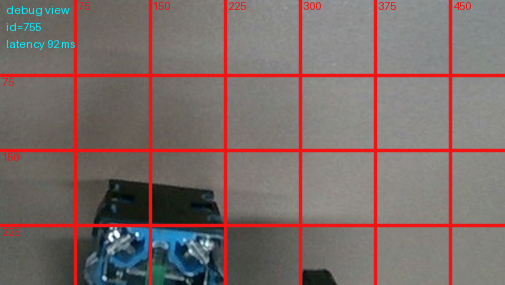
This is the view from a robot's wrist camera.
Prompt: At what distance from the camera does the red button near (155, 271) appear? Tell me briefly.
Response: 14.1 cm, roughly.

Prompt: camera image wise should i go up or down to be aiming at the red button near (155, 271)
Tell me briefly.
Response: It has to go up to point at the red button near (155, 271).

